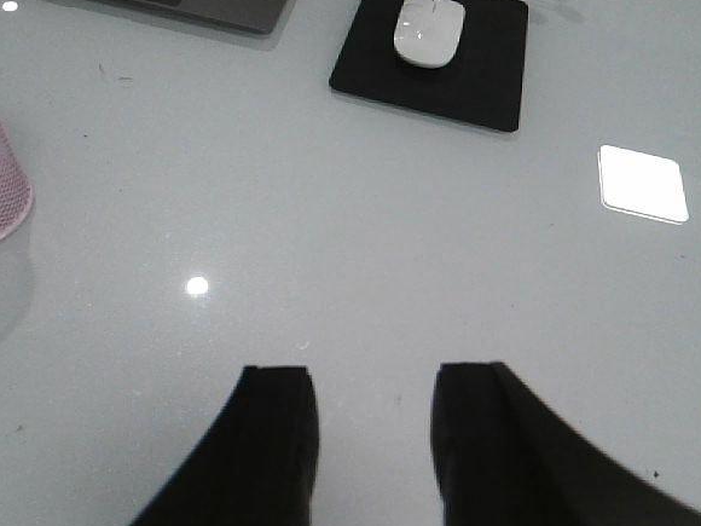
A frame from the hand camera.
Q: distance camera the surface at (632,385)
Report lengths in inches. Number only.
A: 14.6
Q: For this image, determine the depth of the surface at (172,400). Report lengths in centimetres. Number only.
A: 33.0
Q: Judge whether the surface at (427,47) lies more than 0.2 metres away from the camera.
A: Yes.
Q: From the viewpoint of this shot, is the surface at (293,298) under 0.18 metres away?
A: No.
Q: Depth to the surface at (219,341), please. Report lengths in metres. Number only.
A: 0.353
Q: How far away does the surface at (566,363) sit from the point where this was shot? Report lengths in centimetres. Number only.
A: 37.3
